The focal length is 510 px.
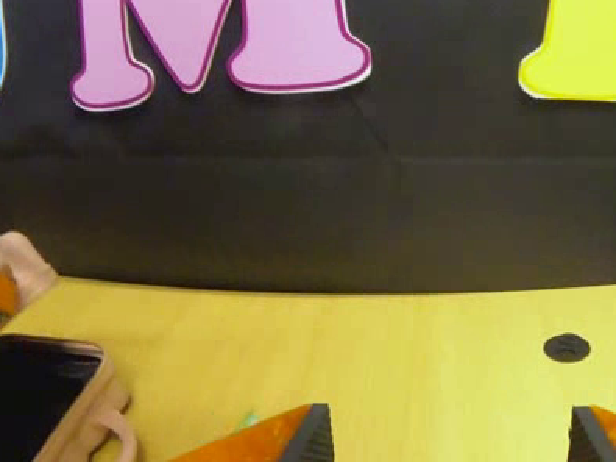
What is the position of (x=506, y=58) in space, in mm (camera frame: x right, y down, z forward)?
(198, -203, 459)

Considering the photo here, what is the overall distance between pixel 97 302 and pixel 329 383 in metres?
0.43

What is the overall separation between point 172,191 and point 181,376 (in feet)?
0.84

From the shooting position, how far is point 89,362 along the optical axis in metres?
0.52

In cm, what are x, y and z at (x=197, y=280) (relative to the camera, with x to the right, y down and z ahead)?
(-16.4, 8.2, 72.2)

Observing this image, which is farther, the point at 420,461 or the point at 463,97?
the point at 463,97

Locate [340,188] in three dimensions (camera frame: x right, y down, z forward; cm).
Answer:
(3.7, -5.6, 57.6)

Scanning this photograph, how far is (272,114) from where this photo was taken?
1.767 ft

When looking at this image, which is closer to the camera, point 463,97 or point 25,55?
point 463,97

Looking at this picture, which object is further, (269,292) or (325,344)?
(269,292)

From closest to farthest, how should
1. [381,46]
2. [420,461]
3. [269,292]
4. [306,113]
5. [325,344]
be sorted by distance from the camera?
[420,461], [381,46], [306,113], [325,344], [269,292]

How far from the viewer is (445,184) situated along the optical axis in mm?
548

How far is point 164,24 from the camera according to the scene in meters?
0.50

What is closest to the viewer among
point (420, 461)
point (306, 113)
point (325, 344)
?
point (420, 461)

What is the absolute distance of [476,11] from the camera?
0.44 m

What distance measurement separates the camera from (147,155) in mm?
603

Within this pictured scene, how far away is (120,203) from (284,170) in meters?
0.25

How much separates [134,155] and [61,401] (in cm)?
35.0

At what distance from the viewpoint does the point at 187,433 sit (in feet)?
1.58

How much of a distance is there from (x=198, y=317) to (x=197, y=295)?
64 mm

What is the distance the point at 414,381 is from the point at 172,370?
291 mm

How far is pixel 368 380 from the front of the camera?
0.53 m

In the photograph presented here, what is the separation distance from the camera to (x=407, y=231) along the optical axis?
1.949ft
